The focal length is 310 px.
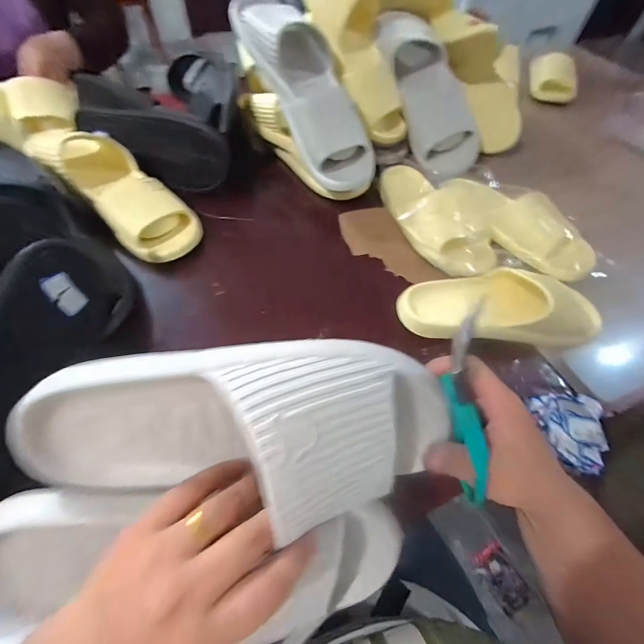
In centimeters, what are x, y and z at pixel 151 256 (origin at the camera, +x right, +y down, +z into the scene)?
(-23.6, -9.1, 42.6)

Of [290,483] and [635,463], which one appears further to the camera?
[635,463]

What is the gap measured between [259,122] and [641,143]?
0.88 metres

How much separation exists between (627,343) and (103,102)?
5.425 feet

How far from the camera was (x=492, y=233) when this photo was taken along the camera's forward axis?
0.46 m

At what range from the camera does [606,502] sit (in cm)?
89.6

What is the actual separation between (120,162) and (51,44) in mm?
382

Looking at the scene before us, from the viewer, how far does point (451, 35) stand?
552 millimetres

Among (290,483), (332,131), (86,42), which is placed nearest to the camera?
(290,483)

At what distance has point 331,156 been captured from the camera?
469 mm

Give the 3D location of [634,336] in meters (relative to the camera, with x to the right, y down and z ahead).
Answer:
(1.134, 0.054, 1.121)

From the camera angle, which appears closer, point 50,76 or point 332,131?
point 332,131

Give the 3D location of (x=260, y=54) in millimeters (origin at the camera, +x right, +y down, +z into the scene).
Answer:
(-91, -394, 454)

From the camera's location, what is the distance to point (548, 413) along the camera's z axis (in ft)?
0.96

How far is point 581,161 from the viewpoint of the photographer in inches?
36.90

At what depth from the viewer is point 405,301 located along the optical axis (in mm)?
398

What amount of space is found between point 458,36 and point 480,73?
10.4cm

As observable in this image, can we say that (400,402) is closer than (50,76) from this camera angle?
Yes

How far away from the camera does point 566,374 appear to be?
1.238 feet

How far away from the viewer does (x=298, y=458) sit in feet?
0.51

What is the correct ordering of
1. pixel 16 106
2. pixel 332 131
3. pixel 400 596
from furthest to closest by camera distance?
pixel 16 106
pixel 332 131
pixel 400 596

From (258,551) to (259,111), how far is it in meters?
0.61

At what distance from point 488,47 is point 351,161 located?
361 millimetres
